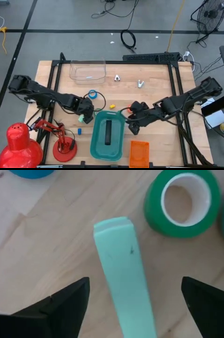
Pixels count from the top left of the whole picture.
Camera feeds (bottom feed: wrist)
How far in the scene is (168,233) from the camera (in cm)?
12.4

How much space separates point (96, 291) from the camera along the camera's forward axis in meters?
0.155

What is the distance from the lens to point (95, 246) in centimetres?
14.8

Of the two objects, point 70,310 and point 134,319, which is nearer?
point 70,310

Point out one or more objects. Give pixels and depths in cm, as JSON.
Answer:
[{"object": "long mint-green stapler", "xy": [122, 277], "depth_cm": 10.1}]

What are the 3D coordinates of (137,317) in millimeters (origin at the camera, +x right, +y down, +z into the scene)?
(19, 48, 111)

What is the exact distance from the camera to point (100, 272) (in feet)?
0.499

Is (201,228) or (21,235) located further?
(21,235)

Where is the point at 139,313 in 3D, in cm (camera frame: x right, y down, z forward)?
(2.0, 4.4, 11.0)

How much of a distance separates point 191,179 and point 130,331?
13.0 centimetres

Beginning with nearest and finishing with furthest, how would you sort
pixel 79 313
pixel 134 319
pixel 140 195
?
pixel 79 313 < pixel 134 319 < pixel 140 195

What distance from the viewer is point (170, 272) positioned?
0.153 metres

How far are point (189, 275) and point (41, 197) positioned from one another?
163mm

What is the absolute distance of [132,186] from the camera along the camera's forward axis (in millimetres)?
141

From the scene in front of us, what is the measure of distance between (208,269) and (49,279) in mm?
163

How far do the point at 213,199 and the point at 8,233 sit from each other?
0.184 meters

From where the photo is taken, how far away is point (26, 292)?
154 millimetres

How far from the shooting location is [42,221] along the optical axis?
14.5 centimetres
